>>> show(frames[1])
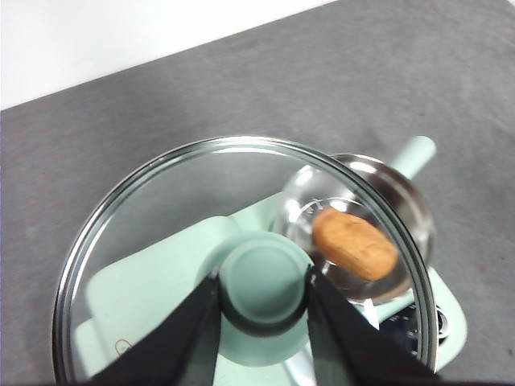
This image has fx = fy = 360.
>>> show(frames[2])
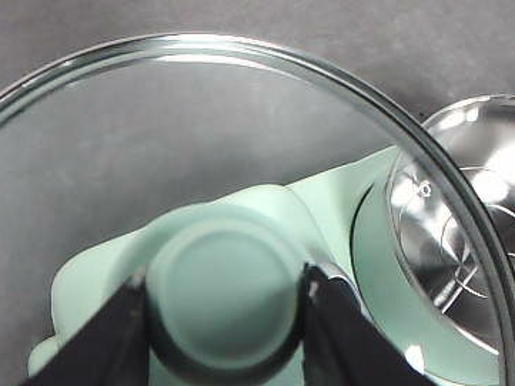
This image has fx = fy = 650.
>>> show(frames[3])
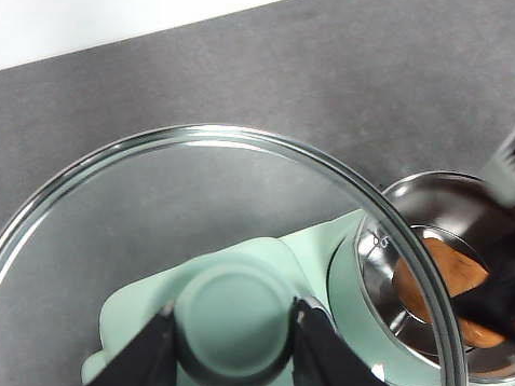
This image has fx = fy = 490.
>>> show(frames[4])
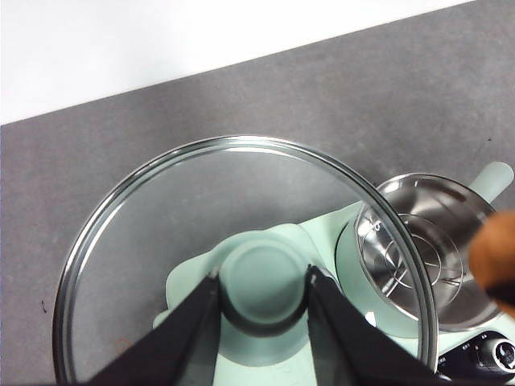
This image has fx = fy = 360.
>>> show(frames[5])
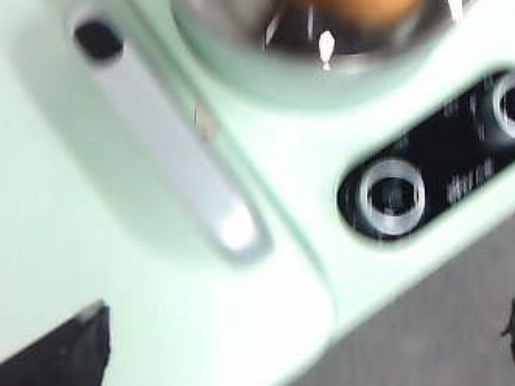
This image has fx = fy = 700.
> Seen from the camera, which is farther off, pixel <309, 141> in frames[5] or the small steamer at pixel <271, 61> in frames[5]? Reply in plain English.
Pixel <309, 141> in frames[5] sits farther back.
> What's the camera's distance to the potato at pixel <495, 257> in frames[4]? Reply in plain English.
0.273 metres.
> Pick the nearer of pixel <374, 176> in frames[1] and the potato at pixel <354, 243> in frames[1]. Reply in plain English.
The potato at pixel <354, 243> in frames[1] is closer.
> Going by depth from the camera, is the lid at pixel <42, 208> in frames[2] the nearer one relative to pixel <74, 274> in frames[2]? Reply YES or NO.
NO
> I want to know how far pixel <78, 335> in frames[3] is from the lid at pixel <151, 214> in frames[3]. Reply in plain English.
My estimate is 0.134 metres.
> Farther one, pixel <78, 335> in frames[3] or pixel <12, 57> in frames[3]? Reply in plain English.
The more distant is pixel <12, 57> in frames[3].
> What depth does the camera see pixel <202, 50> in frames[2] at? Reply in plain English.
Looks like 0.173 metres.
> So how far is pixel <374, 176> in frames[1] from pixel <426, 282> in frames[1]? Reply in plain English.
roughly 0.244 metres
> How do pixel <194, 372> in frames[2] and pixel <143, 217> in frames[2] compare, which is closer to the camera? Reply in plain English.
Pixel <194, 372> in frames[2] is the nearer one.
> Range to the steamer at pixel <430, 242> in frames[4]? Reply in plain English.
The camera is 0.414 metres from the steamer at pixel <430, 242> in frames[4].
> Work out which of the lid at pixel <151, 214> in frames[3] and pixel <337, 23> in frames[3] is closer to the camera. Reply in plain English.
The lid at pixel <151, 214> in frames[3], by the look of it.
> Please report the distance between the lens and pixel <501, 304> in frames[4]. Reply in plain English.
0.274 metres from the camera.
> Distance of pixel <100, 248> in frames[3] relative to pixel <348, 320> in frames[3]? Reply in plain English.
About 0.244 metres.
